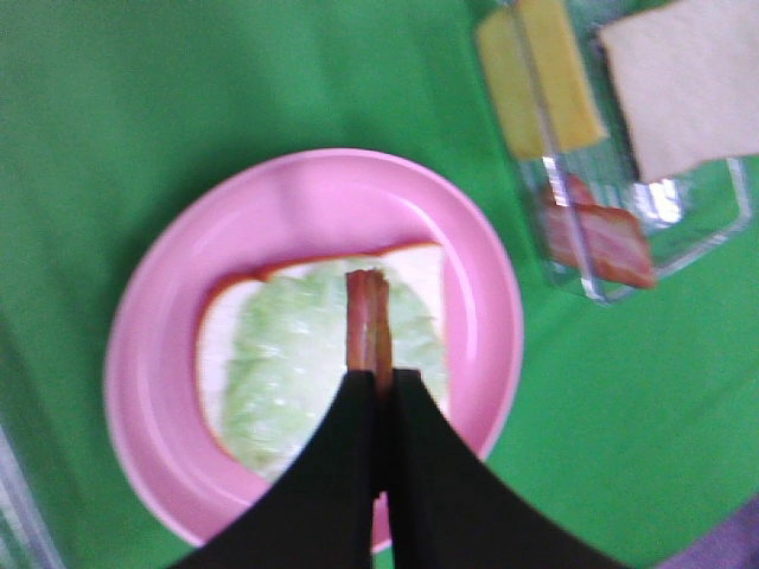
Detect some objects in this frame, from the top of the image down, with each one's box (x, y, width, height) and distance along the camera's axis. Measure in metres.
yellow cheese slice: [476, 0, 130, 159]; 0.293 m
white bread slice: [600, 0, 159, 183]; 0.347 m
clear plastic container: [514, 0, 239, 303]; 0.416 m
pink plate: [106, 148, 417, 397]; 0.301 m
white bread slice: [196, 243, 251, 236]; 0.312 m

